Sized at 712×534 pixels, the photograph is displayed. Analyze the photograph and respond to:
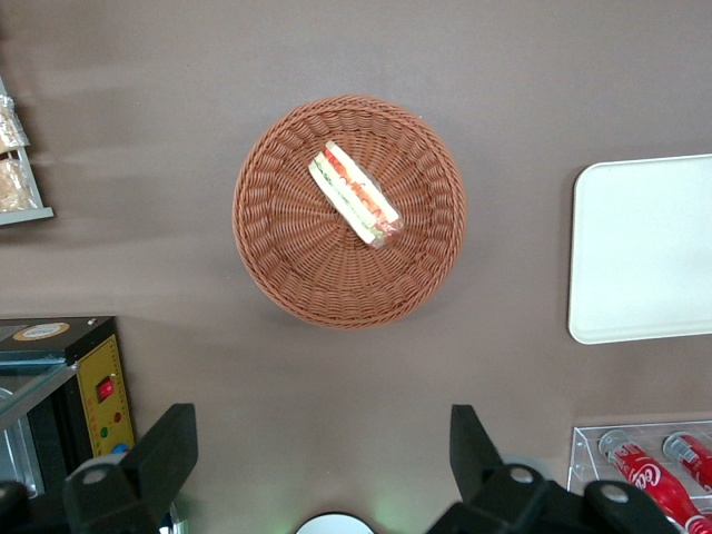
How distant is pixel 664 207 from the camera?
0.606 metres

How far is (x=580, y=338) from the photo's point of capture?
650mm

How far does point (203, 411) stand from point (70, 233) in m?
0.321

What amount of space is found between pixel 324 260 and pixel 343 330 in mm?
113

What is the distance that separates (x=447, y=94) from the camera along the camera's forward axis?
0.562 m

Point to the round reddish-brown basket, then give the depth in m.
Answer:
(279,256), 0.593 m

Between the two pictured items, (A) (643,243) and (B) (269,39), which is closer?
(B) (269,39)

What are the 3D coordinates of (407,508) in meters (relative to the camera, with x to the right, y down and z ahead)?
(0.082, 0.398, 0.724)

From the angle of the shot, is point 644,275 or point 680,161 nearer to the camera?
point 680,161

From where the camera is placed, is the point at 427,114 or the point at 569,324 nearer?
the point at 427,114

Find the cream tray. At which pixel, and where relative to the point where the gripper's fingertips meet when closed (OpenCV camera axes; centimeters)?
[645,250], offset (42.7, -8.4, 45.7)

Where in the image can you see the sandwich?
[354,193]

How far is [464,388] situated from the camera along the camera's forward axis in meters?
0.670

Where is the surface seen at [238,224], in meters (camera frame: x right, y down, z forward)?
(-0.151, -0.061, 0.542)

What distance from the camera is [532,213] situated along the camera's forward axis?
1.983 feet

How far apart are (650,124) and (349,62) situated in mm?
411

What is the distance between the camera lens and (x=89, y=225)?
0.591 metres

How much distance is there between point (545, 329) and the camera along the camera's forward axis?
2.131ft

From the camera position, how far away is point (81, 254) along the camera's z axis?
60.1 centimetres

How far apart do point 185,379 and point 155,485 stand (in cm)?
58.4
